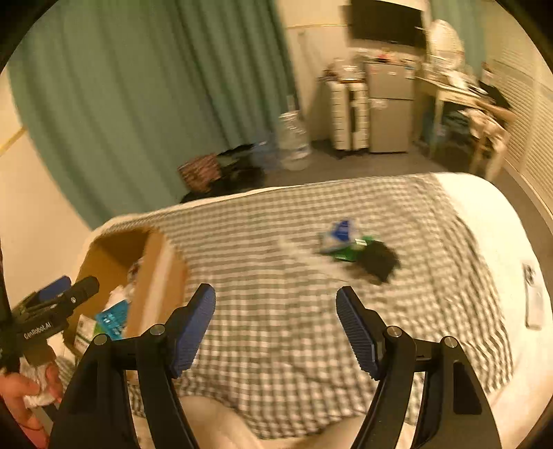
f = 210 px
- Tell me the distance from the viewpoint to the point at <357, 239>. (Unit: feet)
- Around 1.2 ft
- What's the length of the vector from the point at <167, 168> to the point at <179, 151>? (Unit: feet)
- Around 0.8 ft
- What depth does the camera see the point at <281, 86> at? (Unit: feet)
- Around 5.2 ft
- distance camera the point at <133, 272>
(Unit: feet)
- Around 1.3 ft
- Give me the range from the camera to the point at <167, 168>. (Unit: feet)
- Around 4.2 ft
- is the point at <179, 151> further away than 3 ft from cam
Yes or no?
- Yes
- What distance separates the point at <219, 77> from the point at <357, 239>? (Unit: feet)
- Around 6.4 ft
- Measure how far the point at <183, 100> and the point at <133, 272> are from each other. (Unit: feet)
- Around 5.4 ft
